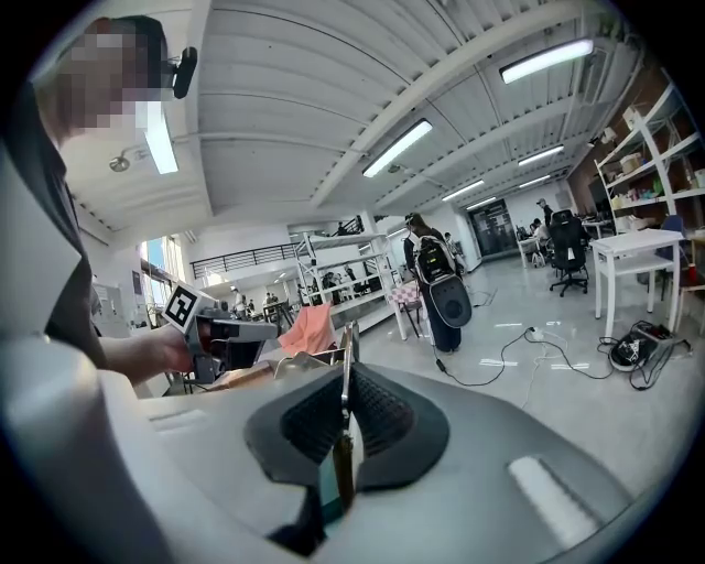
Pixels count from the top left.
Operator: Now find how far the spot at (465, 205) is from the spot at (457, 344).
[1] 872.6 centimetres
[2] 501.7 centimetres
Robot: [2]
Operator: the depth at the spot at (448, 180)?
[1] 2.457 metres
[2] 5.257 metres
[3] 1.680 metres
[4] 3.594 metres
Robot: [4]
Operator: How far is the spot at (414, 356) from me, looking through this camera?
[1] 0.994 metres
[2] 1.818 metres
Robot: [2]
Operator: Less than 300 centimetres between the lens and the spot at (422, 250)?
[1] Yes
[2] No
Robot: [1]
